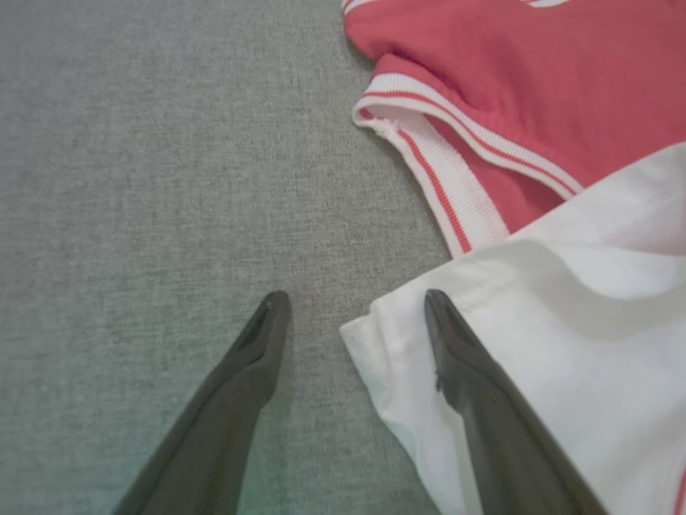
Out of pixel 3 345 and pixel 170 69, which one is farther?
pixel 170 69

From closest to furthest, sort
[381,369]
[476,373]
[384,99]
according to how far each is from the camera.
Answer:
[476,373] → [381,369] → [384,99]

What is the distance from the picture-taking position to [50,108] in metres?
0.112

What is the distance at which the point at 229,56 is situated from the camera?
0.414ft

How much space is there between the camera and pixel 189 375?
9.4cm

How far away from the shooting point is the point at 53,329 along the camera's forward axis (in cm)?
9.4

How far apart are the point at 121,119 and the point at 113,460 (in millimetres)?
100

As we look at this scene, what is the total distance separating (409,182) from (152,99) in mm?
89

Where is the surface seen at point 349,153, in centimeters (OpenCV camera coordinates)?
(0.2, -3.5, 11.9)

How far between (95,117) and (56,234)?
40 millimetres

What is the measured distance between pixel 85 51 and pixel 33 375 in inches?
4.17

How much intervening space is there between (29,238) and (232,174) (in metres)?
0.060

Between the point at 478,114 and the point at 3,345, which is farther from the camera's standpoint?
the point at 478,114

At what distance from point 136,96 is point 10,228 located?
0.055 m

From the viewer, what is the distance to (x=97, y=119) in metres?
0.113

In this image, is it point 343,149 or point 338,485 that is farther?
point 343,149

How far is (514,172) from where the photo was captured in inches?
4.46

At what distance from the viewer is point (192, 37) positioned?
0.127m

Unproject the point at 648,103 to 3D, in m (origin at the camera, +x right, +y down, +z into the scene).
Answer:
(0.123, -0.062, 0.134)

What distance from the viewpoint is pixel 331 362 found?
0.326 feet

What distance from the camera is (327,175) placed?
0.116m

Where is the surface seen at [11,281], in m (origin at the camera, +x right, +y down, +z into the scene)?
(-0.092, 0.007, 0.096)

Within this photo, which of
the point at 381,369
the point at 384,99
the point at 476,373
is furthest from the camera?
the point at 384,99
